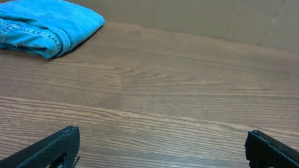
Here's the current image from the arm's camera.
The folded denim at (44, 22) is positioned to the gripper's left.
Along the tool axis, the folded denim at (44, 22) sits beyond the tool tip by 33 centimetres.
